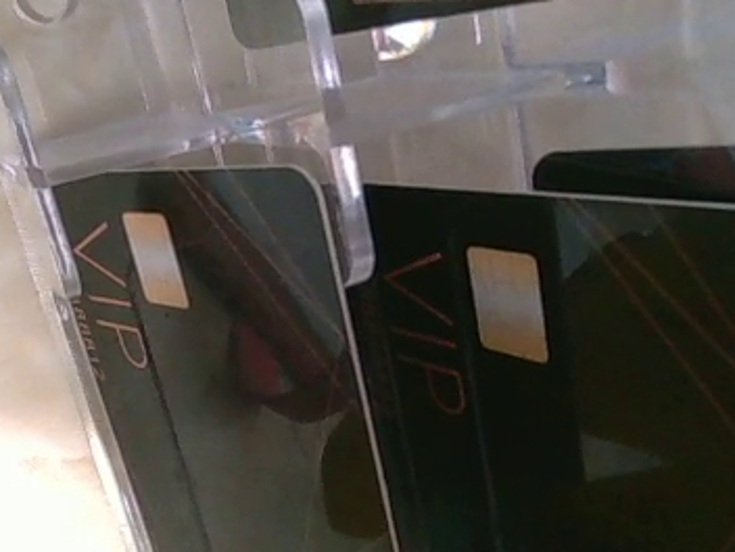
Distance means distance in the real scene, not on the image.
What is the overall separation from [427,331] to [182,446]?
0.129 feet

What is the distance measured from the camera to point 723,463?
0.068 meters

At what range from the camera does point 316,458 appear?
0.089 meters

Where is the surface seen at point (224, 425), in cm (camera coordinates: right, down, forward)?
(-1.7, 1.8, 9.7)

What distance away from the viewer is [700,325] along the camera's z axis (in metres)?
0.066

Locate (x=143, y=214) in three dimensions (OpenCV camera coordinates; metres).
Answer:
(-0.026, -0.007, 0.092)

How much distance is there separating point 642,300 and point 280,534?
2.06 inches

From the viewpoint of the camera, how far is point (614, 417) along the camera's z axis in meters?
0.074

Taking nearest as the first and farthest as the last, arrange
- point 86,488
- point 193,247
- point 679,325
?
point 679,325, point 193,247, point 86,488

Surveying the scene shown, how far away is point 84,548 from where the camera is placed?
0.402 ft

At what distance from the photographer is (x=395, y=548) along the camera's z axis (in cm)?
8.7

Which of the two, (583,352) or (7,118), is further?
(7,118)

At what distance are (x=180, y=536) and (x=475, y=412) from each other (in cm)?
5.2

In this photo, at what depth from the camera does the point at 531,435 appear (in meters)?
0.080

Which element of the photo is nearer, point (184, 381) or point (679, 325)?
point (679, 325)

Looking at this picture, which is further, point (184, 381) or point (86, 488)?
point (86, 488)

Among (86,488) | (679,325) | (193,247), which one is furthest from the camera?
(86,488)

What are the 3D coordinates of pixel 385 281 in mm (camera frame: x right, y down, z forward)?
(2, 1, 85)

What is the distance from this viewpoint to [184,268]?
0.091 metres

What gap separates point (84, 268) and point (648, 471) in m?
0.071

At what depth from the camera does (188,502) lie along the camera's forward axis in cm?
10.8

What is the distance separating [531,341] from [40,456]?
0.077 m
